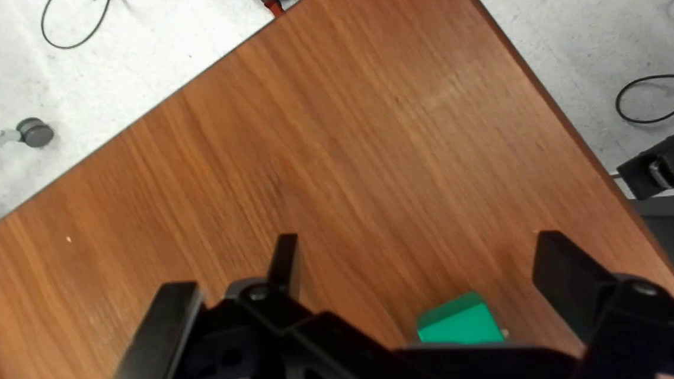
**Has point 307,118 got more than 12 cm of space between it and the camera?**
Yep

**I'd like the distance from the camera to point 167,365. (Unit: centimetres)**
Its depth is about 8.3 cm.

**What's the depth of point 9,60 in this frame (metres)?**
Maybe 1.236 m.

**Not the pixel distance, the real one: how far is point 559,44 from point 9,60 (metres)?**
The distance is about 1.425 m.

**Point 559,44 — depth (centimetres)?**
About 95.3 cm.

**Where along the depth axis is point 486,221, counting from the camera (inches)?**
8.0 in.

